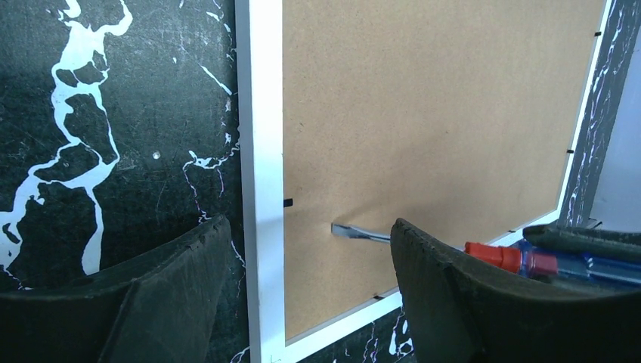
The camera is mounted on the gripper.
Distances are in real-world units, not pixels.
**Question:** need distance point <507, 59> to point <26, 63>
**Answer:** 30.6 cm

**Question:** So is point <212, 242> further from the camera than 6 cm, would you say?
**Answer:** yes

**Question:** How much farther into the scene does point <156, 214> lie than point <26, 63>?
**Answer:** 3.5 cm

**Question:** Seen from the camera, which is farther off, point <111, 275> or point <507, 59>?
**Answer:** point <507, 59>

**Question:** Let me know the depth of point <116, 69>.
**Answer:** 11.9 cm

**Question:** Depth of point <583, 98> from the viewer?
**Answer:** 38.8 cm

